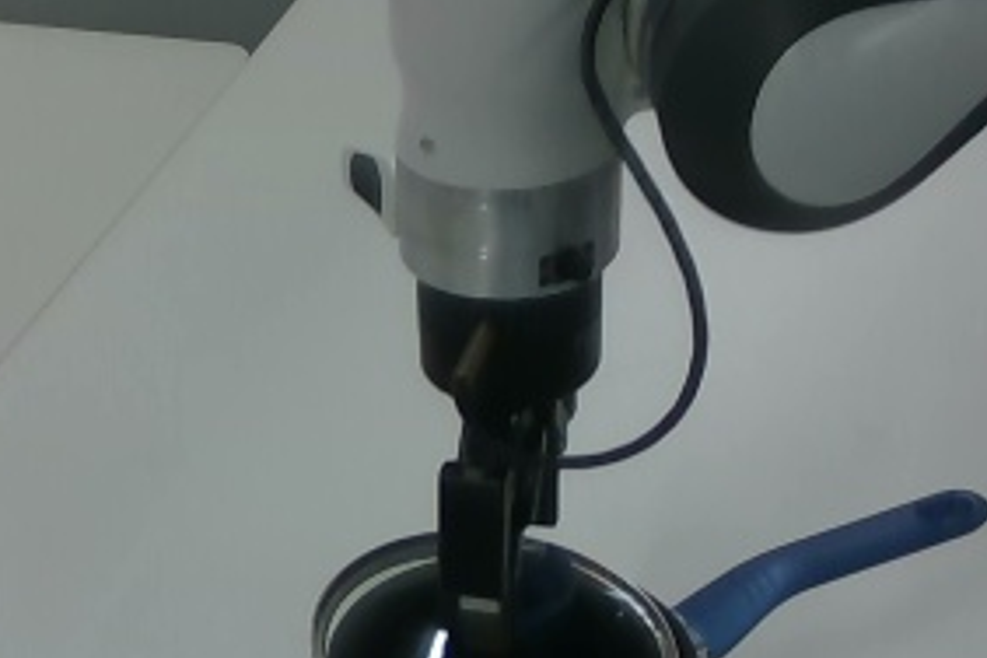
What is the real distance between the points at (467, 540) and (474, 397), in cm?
5.7
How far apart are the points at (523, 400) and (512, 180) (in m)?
0.10
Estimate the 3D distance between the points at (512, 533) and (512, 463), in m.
0.03
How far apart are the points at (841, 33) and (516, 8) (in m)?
0.12
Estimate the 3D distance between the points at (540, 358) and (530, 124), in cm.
10.2
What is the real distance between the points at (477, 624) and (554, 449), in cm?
10.0
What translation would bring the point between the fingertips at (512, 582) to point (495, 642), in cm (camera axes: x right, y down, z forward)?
-1.5, 2.4, -5.1
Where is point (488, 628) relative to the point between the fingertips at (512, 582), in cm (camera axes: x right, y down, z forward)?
-1.8, 1.8, -5.4
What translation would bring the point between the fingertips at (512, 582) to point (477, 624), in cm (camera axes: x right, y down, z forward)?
-2.2, 1.6, -5.3
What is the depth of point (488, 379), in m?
0.84
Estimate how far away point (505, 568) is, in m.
0.88
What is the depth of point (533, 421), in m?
0.89
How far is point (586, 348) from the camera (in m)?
0.85
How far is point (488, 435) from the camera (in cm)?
86.0
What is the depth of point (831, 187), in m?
0.70
